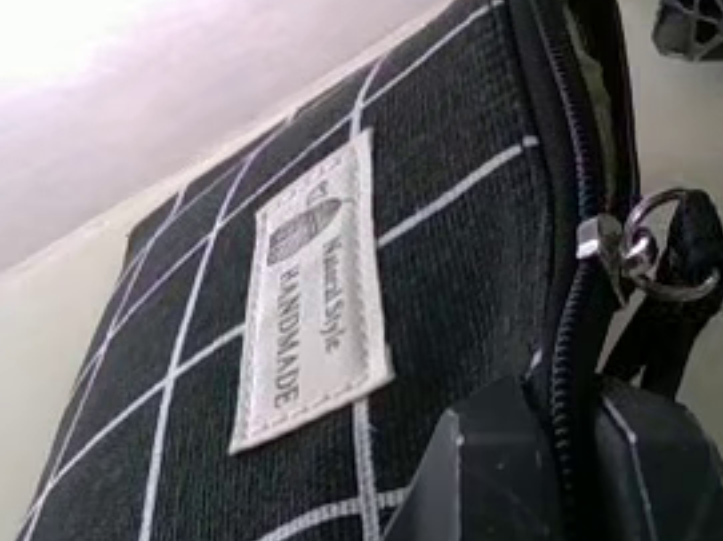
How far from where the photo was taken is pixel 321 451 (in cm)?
12.4

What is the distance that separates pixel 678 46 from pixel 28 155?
19.4cm

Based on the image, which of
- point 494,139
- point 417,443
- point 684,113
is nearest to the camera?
point 417,443

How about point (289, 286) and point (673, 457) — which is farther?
point (289, 286)

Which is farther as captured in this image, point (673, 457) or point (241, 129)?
point (241, 129)

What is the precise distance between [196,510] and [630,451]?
7.4 cm

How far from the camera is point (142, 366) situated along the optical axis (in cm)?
17.6

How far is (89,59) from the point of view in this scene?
385 millimetres

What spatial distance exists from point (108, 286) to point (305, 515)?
0.471 ft

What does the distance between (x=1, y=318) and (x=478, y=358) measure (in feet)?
0.56

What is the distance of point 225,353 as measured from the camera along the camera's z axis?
0.16m

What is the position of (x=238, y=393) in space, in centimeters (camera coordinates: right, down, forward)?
(-1.7, 1.7, 14.6)

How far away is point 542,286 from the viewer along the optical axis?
11.2 cm

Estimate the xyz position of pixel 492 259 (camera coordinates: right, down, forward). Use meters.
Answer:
(0.015, -0.001, 0.123)

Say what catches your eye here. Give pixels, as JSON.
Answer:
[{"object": "pull ring", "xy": [654, 246]}]

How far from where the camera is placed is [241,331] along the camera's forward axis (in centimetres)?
15.7

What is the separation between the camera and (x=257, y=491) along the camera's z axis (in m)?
0.13

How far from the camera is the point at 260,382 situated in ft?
0.47
